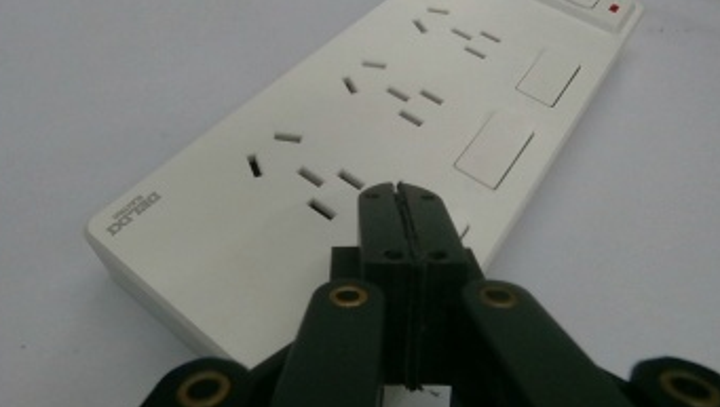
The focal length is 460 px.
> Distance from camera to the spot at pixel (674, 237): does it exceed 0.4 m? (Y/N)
N.
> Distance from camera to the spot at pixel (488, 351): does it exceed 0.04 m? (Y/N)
Y.
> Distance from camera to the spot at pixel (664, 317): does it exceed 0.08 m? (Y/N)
Y.
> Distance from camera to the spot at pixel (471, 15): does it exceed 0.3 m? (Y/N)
N.
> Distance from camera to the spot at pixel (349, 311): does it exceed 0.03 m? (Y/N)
Y.
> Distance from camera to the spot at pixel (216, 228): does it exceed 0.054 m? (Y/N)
Y.
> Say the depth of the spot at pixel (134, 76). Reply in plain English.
0.177 m.
